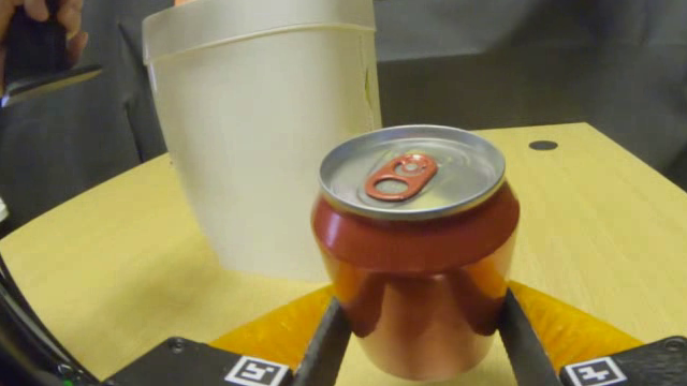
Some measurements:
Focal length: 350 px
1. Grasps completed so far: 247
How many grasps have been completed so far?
247 grasps
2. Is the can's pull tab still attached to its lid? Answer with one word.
Yes
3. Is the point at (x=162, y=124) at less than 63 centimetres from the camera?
Yep.
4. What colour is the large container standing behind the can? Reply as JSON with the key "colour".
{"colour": "white"}
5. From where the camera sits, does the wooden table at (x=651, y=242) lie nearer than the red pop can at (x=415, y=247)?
Nope.
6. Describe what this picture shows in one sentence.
A gripper with black and orange fingers is at a red drink can, with a white container behind it on a light wooden table.
